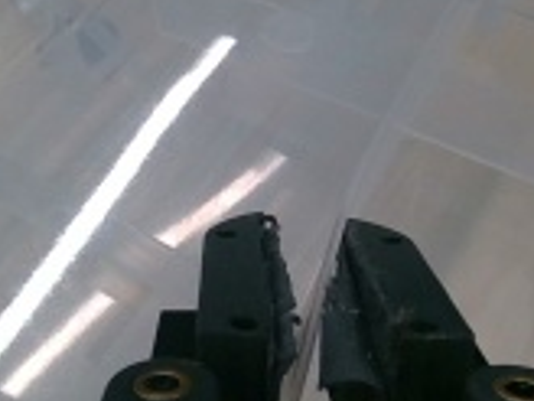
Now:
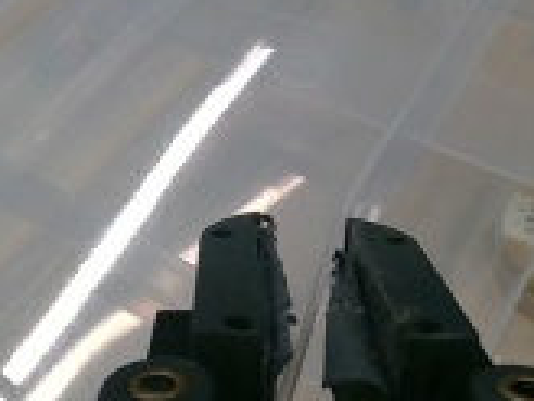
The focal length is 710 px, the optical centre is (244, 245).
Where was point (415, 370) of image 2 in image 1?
on the gripper
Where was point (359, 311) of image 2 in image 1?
on the gripper
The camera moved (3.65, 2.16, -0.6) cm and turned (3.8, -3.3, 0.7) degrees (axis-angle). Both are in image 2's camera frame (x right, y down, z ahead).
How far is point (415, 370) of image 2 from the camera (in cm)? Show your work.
Match in image 1: it moves with the camera, so can't triangulate
Depth ≈ 7.8 cm
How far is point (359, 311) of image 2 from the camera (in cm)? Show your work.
Match in image 1: it moves with the camera, so can't triangulate
Depth ≈ 9.7 cm
